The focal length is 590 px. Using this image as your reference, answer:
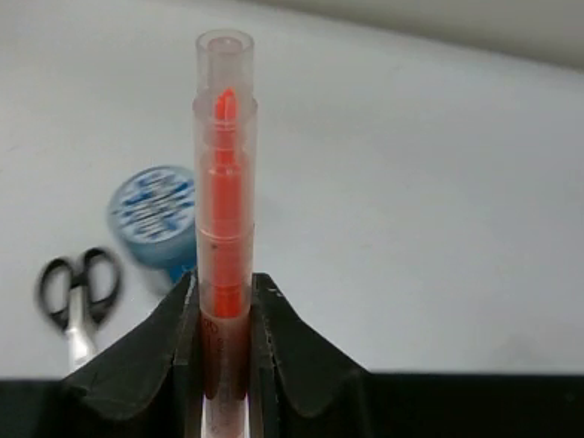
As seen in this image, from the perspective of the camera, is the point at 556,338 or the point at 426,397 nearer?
the point at 426,397

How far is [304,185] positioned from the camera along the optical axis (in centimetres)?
45.5

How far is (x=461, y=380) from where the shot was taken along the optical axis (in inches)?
1.39

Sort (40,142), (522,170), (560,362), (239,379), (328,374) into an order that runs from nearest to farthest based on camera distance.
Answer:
1. (328,374)
2. (239,379)
3. (560,362)
4. (522,170)
5. (40,142)

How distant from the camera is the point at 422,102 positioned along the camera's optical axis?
48.8 centimetres

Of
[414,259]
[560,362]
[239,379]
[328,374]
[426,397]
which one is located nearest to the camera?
[426,397]

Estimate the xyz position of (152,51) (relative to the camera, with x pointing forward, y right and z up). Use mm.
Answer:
(566, -138, 166)

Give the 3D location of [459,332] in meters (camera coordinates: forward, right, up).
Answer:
(0.380, 0.103, -0.071)

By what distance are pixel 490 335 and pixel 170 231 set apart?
0.21 m

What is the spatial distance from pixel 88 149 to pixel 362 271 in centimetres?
26.3

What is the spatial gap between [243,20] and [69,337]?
0.35 metres

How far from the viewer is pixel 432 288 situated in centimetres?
39.7

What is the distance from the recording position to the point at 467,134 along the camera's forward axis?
46.5 cm

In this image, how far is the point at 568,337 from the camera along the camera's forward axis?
372 millimetres

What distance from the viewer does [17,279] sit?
0.43 m

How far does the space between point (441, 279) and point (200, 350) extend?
30.7cm

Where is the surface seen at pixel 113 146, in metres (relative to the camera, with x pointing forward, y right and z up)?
(0.500, -0.156, 0.063)

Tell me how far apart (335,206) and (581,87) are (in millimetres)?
216

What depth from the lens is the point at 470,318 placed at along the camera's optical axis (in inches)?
15.12

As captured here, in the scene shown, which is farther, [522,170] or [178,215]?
[522,170]

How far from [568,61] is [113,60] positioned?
40.7cm

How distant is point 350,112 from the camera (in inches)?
19.34

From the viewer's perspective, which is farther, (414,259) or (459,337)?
(414,259)
